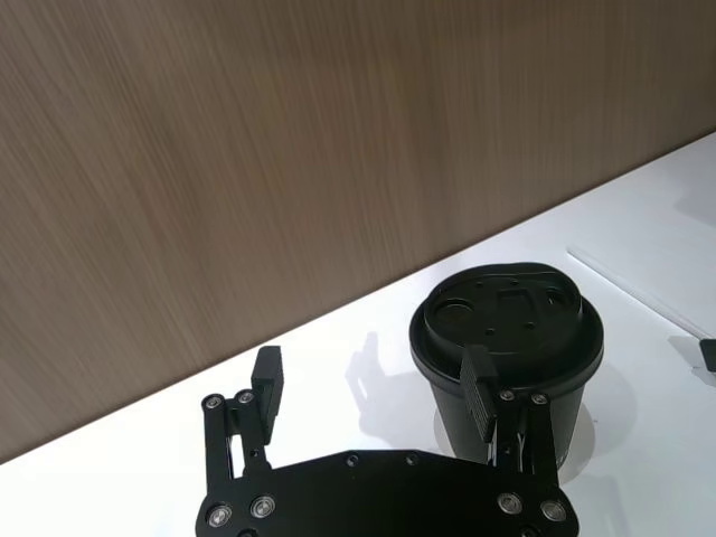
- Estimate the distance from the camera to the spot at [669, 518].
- roughly 20.8cm
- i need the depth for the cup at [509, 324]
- roughly 19.2cm
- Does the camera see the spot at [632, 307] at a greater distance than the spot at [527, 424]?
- yep
